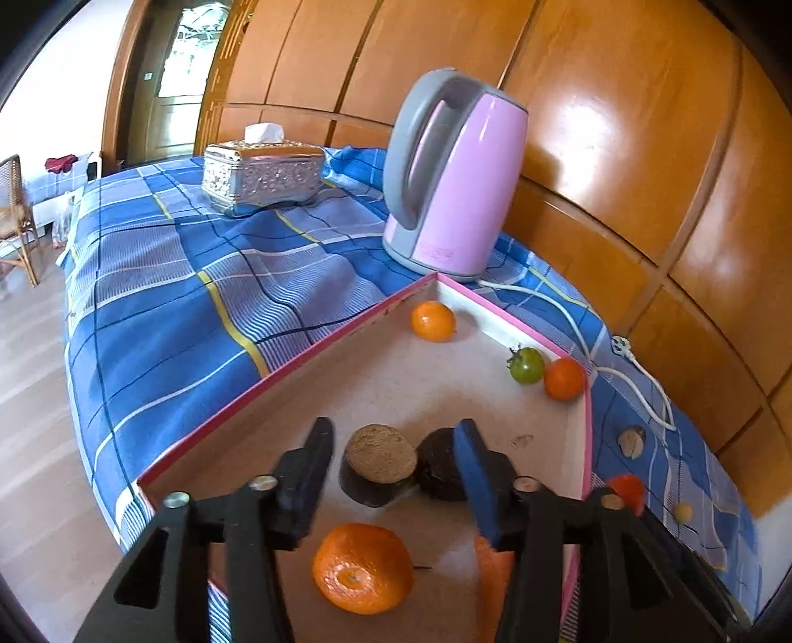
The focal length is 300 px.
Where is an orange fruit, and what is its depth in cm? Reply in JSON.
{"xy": [361, 570], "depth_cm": 8.5}
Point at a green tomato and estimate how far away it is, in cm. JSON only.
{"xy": [526, 362], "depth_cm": 23.6}
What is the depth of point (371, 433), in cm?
14.1
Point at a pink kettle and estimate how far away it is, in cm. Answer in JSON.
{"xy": [458, 139], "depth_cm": 25.6}
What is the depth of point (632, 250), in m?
0.362
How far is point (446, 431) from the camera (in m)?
0.159
